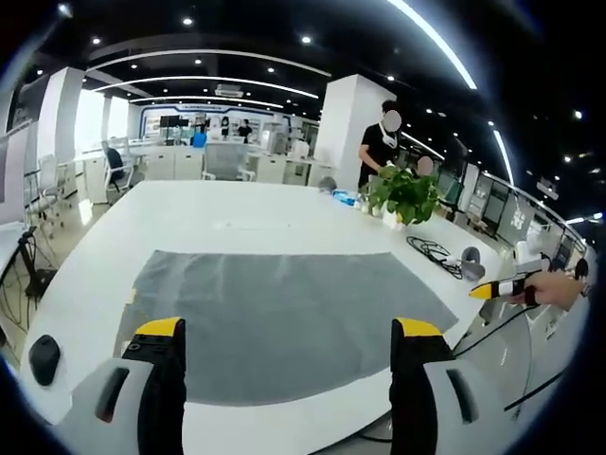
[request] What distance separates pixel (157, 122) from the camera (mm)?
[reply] About 4566 mm.
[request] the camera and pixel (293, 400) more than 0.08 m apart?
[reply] yes
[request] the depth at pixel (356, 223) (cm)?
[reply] About 86.2 cm from the camera.
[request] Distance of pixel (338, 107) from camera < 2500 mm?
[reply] no
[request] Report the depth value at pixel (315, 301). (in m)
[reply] The camera is 0.378 m from pixel (315, 301).
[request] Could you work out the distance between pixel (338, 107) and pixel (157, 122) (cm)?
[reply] 553.3 cm or so.
